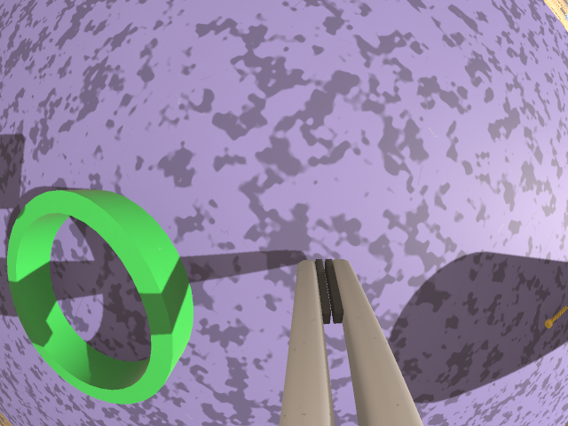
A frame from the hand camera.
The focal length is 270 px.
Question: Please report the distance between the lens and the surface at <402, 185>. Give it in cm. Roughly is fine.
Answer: About 10 cm from the camera.

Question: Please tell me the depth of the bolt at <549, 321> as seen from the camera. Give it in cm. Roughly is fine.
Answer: Somewhere near 10 cm.

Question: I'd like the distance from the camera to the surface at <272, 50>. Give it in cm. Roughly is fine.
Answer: It's roughly 9 cm from the lens.

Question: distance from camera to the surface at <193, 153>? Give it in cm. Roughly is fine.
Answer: Roughly 10 cm.

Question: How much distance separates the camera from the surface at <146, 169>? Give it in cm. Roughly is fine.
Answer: Somewhere near 10 cm.

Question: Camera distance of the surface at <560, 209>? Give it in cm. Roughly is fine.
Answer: I'd estimate 10 cm.

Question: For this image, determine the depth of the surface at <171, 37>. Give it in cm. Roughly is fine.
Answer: Roughly 9 cm from the viewpoint.

